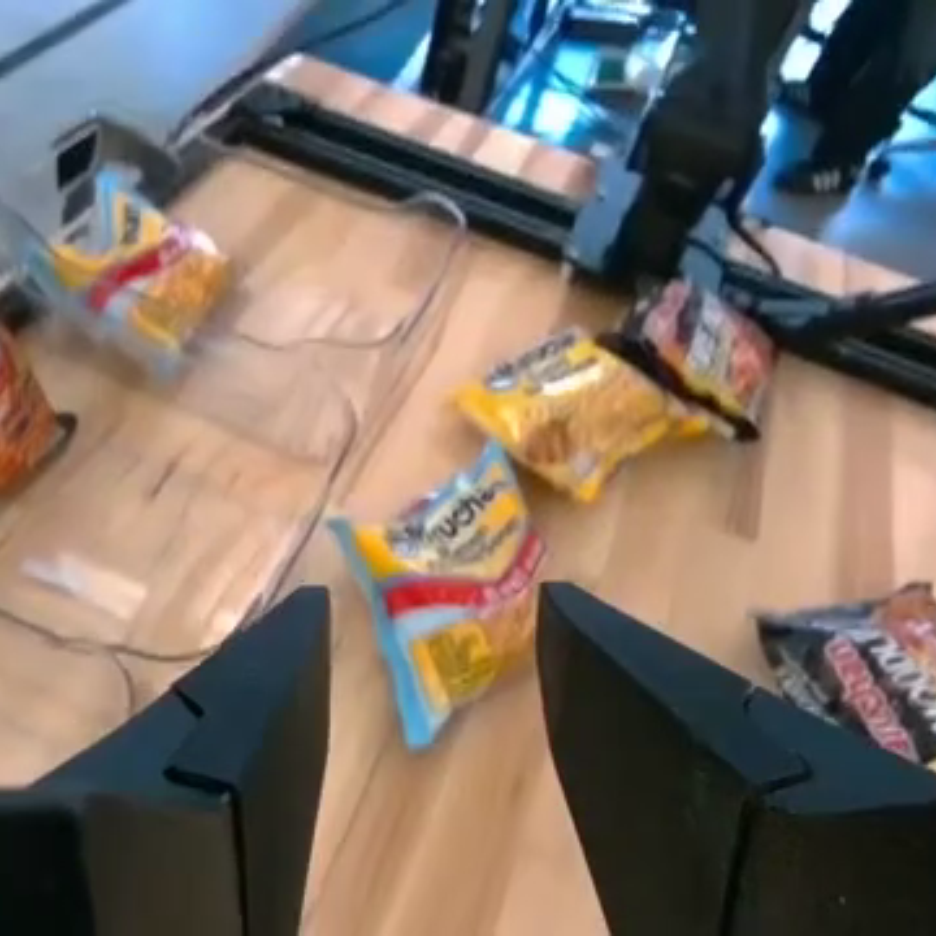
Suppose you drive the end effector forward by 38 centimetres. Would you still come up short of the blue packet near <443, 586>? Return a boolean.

False

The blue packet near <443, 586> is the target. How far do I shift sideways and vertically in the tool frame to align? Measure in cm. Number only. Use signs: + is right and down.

3.5, 14.5

